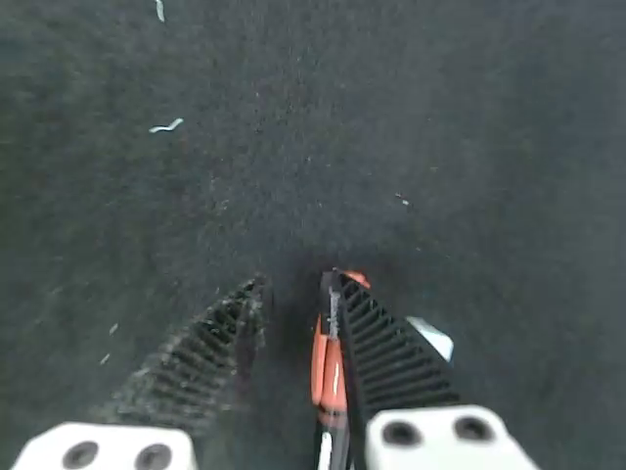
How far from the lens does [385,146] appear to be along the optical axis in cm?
14.6

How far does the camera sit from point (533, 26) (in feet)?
0.497

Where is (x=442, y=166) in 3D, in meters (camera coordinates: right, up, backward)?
(0.046, 0.021, -0.150)

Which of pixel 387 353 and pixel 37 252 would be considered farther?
pixel 37 252

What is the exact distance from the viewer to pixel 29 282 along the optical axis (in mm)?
130

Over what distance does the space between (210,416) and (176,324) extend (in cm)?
5.9

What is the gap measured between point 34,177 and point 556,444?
19.9 centimetres

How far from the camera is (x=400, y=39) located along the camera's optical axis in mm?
144

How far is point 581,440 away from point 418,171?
0.121 meters

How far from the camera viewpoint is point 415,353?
98mm

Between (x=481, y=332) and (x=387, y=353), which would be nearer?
(x=387, y=353)

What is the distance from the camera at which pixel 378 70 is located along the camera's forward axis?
0.471 ft

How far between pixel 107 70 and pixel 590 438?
21.1 centimetres

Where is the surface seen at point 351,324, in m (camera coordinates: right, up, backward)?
(0.011, -0.023, -0.108)

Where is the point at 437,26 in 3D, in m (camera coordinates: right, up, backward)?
(0.043, 0.066, -0.146)

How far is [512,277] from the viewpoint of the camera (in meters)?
0.158

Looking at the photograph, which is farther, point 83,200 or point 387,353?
point 83,200

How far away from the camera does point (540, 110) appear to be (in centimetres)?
15.5

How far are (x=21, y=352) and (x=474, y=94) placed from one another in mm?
163

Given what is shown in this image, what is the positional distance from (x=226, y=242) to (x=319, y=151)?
1.63 inches

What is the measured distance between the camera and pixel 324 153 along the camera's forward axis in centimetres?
14.3
